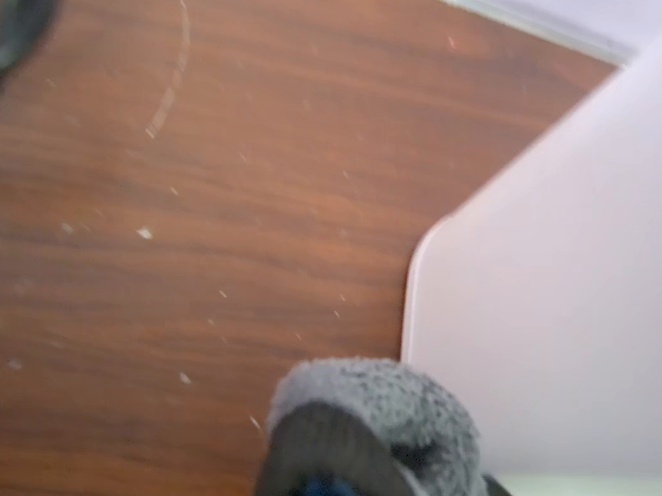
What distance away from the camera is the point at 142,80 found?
0.18m

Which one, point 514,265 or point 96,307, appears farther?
point 96,307

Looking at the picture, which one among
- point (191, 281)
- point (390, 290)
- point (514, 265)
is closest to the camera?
point (514, 265)

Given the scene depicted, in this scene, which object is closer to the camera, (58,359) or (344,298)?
(58,359)

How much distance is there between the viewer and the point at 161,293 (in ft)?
0.51

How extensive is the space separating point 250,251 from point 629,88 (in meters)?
0.13

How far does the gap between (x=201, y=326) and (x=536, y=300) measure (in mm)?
111

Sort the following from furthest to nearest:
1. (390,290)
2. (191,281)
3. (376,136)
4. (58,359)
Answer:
(376,136), (390,290), (191,281), (58,359)

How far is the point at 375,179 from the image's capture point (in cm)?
20.1

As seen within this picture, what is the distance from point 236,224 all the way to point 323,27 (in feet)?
0.38

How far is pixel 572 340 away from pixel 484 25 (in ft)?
0.77

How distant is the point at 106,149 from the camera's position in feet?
0.55

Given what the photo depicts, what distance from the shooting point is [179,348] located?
0.494 ft

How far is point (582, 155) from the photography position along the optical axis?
0.11m

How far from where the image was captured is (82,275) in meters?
0.15

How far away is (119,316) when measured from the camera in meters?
0.15

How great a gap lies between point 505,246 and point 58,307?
144mm

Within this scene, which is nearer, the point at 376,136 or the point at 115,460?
the point at 115,460

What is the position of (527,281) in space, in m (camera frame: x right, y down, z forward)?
(0.053, 0.008, 0.112)

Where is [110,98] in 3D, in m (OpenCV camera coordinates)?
(-0.088, -0.056, 0.176)

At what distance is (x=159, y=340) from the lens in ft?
0.49

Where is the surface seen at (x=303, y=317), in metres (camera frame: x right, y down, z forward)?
(-0.010, 0.026, 0.167)

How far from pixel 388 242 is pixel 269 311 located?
61 millimetres
